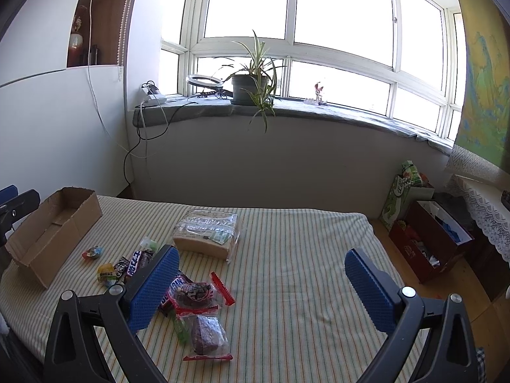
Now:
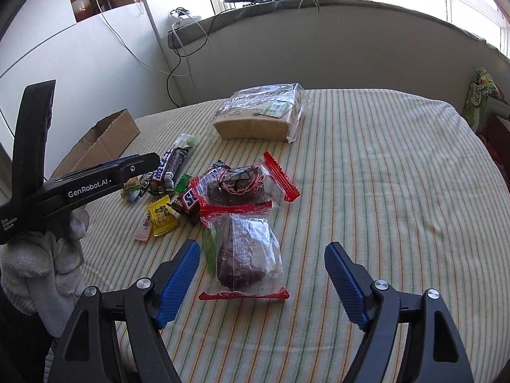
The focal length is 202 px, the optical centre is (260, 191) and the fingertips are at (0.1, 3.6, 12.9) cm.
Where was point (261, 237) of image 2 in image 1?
[215, 327]
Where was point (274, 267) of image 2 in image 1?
[223, 343]
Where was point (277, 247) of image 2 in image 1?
[224, 332]
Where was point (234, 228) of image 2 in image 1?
[200, 323]
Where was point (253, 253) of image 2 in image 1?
[212, 336]
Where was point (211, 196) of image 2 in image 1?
[179, 300]
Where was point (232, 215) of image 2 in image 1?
[197, 315]
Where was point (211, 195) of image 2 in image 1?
[179, 299]
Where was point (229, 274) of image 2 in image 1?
[200, 347]
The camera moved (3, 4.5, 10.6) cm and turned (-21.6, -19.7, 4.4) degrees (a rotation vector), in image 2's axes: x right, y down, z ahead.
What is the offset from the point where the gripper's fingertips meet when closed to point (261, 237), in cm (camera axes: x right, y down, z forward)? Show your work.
Same point in image 1: (215, 327)
Lens distortion: too large to triangulate
Depth by eye ≈ 12.4 cm
Right of the camera = (x - centre x) × depth / focal length = (261 - 260) × 12.4 / 202 = 0.1 cm
Down from the camera = (y - centre y) × depth / focal length = (237 - 191) × 12.4 / 202 = 2.8 cm
From the fingertips = (right, down, depth) - fingertips = (0.1, 2.8, 12.4) - (0.1, 3.6, 12.9) = (0.0, -0.8, -0.5) cm
Would the fingertips close on that exact spot? yes
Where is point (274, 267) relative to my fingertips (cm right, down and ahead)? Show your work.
Same point in image 1: (223, 343)
Lens distortion: too large to triangulate
Depth by eye ≈ 11.5 cm
Right of the camera ≈ 0.8 cm
Down from the camera ≈ 4.6 cm
From the fingertips = (right, down, depth) - fingertips = (0.8, 4.6, 11.5) - (0.1, 3.6, 12.9) = (0.7, 1.0, -1.4) cm
Would the fingertips close on that exact spot? yes
